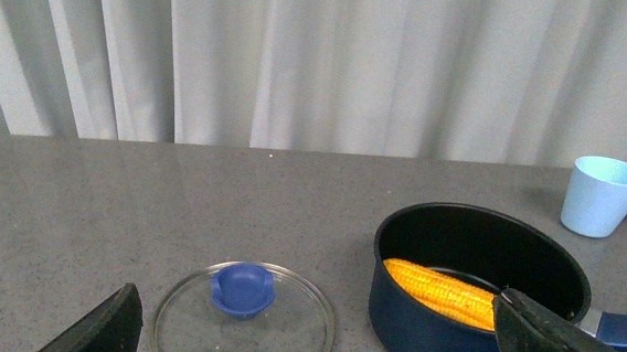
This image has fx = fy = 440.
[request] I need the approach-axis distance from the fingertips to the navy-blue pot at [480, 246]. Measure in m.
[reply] approx. 0.29 metres
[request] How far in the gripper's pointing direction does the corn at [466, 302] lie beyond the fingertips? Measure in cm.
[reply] approx. 20 centimetres
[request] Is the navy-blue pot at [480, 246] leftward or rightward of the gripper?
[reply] right
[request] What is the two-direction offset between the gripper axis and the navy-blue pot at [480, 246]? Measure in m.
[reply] 0.20 metres to the right, 0.18 metres down
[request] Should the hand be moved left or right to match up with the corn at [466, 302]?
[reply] right
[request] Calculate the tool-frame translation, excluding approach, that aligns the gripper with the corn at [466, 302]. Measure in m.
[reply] 0.15 metres to the right, 0.18 metres down
